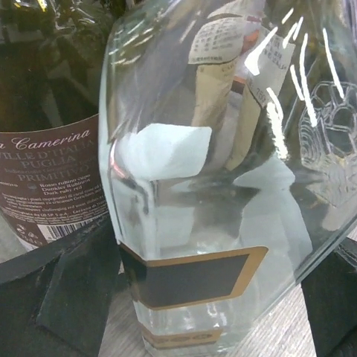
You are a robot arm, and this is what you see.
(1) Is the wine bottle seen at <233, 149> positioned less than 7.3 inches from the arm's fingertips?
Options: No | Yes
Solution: Yes
